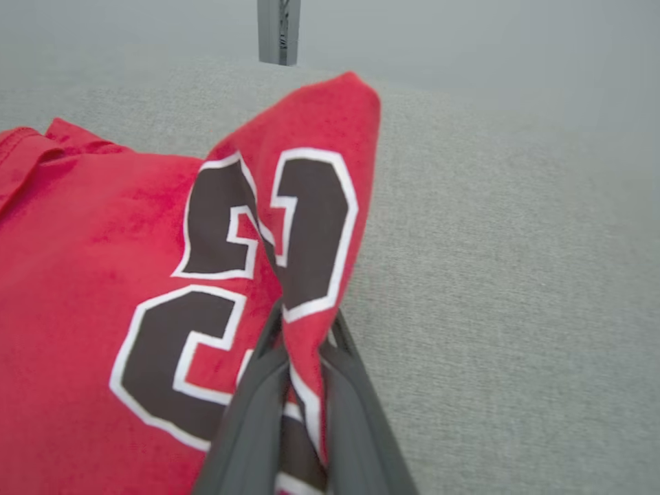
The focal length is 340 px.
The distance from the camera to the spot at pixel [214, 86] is 28 centimeters.
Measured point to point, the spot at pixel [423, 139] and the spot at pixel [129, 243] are 22 centimeters apart.
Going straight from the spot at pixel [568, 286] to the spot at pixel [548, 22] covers 52 centimeters.
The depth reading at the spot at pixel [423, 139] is 27 centimeters.
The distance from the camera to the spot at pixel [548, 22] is 53 centimeters.
